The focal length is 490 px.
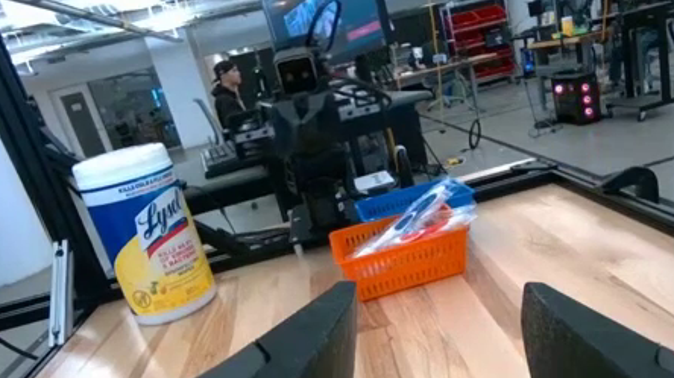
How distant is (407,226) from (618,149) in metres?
3.60

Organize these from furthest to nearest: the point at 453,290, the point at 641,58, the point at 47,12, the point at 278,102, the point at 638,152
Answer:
1. the point at 47,12
2. the point at 641,58
3. the point at 638,152
4. the point at 278,102
5. the point at 453,290

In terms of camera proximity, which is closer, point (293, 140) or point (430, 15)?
point (293, 140)

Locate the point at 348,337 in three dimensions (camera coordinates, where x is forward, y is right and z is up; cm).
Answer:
(9.3, 0.2, -2.8)

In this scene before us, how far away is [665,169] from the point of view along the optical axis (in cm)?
294.4

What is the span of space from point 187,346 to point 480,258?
0.34 m

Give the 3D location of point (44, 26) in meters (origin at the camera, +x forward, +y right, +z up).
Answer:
(4.824, -2.591, 1.446)

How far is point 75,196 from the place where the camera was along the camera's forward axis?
0.74m

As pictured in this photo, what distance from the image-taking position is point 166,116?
5.19 m

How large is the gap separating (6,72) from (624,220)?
0.80 meters

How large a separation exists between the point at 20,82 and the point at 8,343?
36.0 cm

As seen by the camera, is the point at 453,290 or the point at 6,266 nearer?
the point at 453,290

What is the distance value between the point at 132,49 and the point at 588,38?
436.3 cm

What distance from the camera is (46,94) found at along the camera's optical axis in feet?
16.10

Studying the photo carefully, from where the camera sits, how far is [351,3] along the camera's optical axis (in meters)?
1.07

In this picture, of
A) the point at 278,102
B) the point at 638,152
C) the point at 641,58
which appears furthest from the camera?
the point at 641,58

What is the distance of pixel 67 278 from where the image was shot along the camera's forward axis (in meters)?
0.71

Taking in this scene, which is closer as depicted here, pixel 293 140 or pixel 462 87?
pixel 293 140

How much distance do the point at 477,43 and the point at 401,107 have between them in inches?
175.78

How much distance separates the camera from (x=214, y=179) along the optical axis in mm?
1184

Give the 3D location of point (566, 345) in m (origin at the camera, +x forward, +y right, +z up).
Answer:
(0.078, 0.039, -0.026)

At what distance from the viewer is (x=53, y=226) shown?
28.81 inches

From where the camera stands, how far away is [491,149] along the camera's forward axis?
4.31 meters
